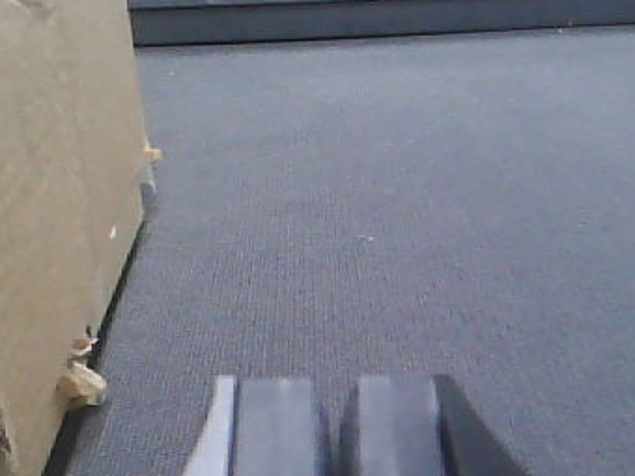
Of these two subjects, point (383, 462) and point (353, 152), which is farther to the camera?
point (353, 152)

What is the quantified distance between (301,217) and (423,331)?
153 millimetres

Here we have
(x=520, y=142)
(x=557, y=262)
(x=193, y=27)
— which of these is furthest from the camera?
(x=193, y=27)

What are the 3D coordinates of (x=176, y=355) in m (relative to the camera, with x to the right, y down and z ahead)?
(-0.065, 0.054, 0.433)

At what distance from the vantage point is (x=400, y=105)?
76.7 cm

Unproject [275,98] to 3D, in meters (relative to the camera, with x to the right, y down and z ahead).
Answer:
(-0.037, -0.123, 0.806)

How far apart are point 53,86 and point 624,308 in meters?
0.284

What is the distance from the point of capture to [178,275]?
1.666 feet

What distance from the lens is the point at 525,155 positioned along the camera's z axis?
647mm

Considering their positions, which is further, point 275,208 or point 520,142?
point 520,142

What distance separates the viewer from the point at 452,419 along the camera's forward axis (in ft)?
0.333

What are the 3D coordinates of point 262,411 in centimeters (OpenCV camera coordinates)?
(-0.6, 1.9, 10.2)

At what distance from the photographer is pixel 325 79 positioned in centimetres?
85.1

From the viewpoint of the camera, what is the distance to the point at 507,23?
0.986 meters

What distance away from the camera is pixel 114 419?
1.280ft

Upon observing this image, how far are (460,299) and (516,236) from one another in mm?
83

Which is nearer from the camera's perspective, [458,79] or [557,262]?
[557,262]

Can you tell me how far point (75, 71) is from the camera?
1.294 ft

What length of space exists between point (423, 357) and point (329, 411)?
7.0 centimetres

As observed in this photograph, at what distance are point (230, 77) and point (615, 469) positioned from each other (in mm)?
603

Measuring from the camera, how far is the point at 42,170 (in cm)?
33.5

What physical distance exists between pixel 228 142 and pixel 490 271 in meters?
0.280

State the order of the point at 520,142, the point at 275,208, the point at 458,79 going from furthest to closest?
the point at 458,79 → the point at 520,142 → the point at 275,208
